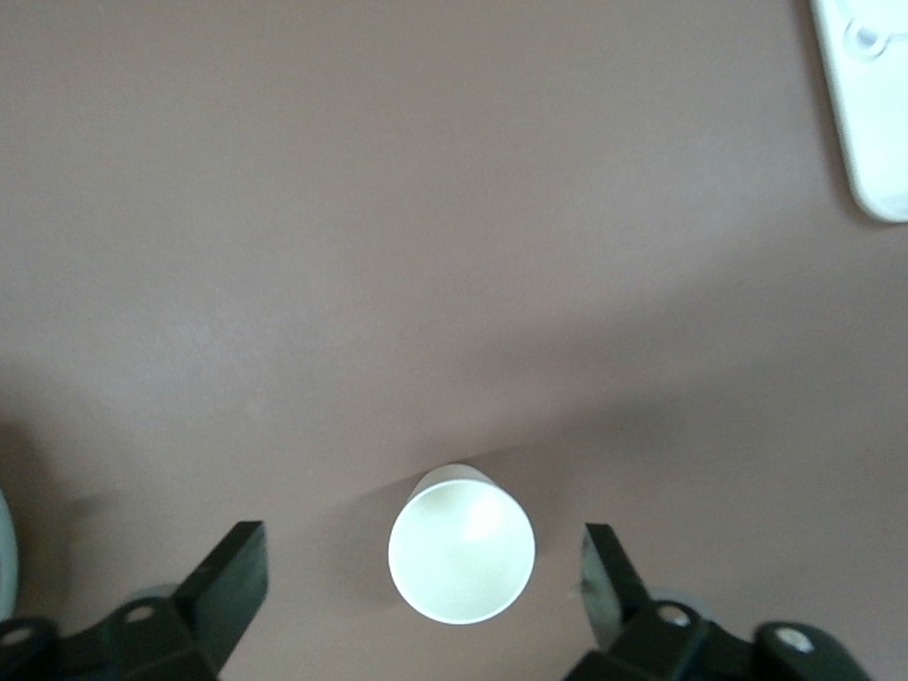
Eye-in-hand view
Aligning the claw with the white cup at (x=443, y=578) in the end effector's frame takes 2 millimetres to the right and 66 millimetres down.
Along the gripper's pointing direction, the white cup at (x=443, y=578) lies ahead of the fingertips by 111 millimetres.
